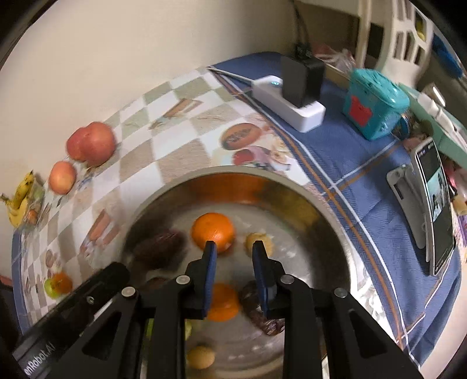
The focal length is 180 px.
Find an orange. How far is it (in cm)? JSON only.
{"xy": [210, 226], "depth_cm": 15.0}
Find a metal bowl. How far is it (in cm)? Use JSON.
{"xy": [258, 200], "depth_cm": 17.3}
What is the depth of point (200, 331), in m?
0.14
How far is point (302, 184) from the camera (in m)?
0.18
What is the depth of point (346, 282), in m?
0.11
